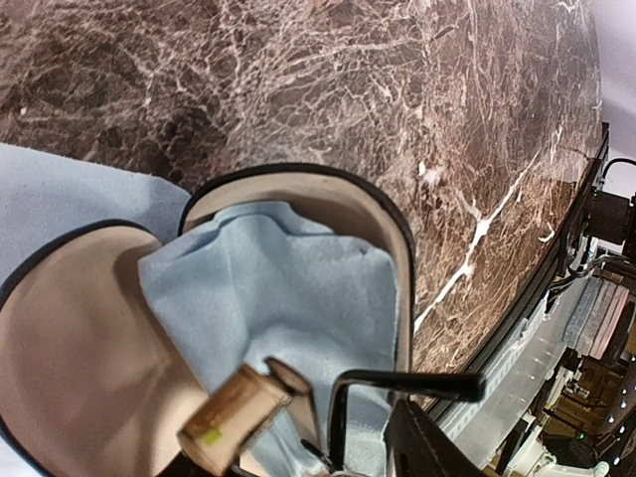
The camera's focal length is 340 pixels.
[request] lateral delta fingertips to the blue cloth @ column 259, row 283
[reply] left: 1.5 cm
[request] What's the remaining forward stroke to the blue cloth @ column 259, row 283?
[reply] roughly 1.2 cm
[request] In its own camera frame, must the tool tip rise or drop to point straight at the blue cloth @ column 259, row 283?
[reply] up
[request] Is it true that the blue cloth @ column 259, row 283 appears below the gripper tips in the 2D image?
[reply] no
